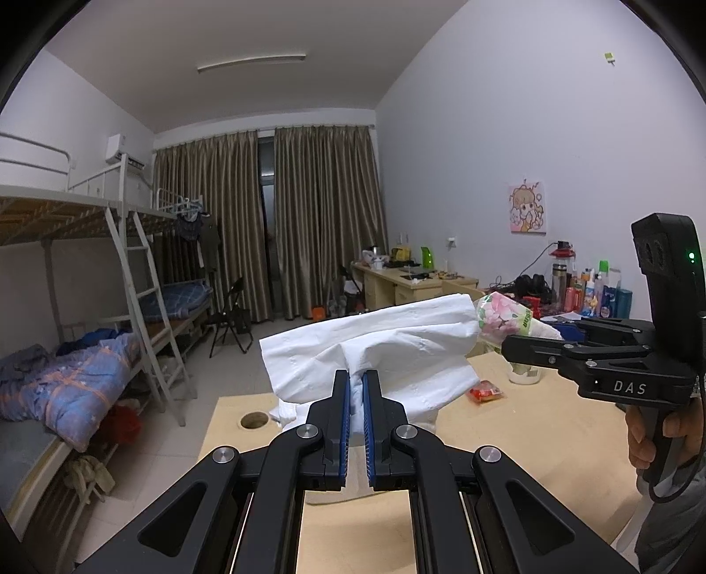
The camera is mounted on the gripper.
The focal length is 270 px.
the white cloth located at 388,349 depth value: 0.12 m
depth reading for the pack located at 508,318: 0.16 m
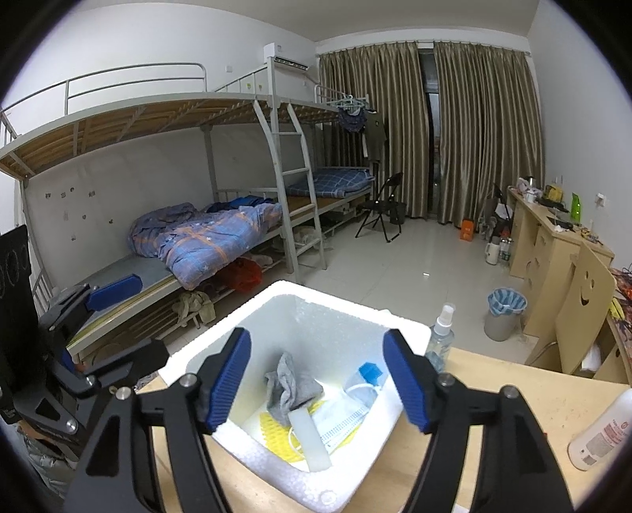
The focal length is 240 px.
the grey cloth located at 290,389 depth value: 0.25 m
depth reading for the spot at pixel 371,122: 2.69 m
